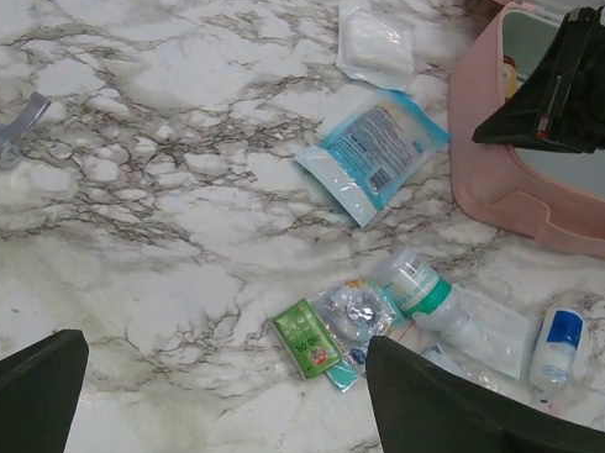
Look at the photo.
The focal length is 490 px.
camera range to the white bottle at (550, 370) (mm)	442
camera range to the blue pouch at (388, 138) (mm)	496
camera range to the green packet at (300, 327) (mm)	395
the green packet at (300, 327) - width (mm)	36
